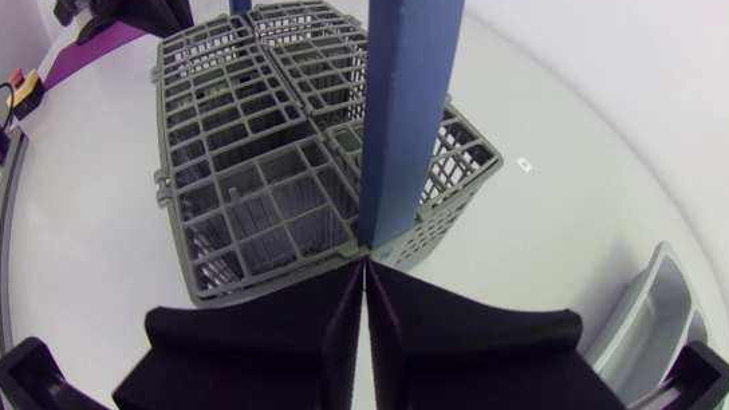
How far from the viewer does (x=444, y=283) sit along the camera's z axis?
226 mm

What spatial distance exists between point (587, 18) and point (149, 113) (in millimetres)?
669

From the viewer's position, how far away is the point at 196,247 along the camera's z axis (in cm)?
10.0

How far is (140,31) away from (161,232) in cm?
50.4

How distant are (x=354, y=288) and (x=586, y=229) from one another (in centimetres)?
30.5

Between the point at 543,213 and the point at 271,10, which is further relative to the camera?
the point at 543,213

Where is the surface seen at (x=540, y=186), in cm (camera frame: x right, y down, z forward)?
(19.0, -1.7, 29.0)

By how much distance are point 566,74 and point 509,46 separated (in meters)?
0.121

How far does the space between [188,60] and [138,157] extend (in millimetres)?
183

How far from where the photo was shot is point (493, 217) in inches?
10.35

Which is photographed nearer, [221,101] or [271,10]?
[221,101]

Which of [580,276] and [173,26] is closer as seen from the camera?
[173,26]

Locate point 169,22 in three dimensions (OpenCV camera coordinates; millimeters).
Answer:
(-158, -143, 174)

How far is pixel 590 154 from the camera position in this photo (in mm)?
332

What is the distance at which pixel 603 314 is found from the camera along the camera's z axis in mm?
215

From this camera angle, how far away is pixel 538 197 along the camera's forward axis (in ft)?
0.922

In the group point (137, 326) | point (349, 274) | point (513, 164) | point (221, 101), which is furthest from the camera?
point (513, 164)

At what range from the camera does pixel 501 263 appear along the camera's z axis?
23.9 centimetres

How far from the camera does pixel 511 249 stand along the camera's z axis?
9.71 inches

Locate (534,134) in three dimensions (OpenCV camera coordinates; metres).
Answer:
(0.214, -0.086, 0.334)

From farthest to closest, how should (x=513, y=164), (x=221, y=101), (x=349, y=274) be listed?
(x=513, y=164), (x=221, y=101), (x=349, y=274)

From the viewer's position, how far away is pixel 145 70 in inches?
13.59

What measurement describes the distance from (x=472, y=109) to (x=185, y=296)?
0.361 m
